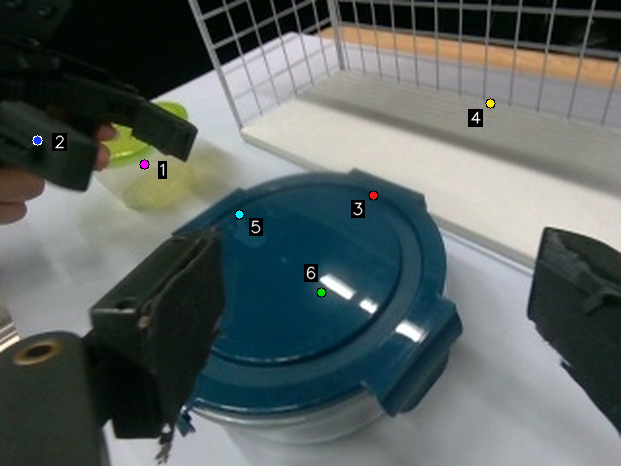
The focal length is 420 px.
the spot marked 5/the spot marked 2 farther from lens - The spot marked 5.
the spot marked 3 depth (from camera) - 22.7 cm.
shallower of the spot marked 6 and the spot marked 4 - The spot marked 6.
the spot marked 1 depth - 35.6 cm.
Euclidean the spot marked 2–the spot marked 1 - 18.2 cm.
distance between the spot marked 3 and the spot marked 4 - 21.5 cm.
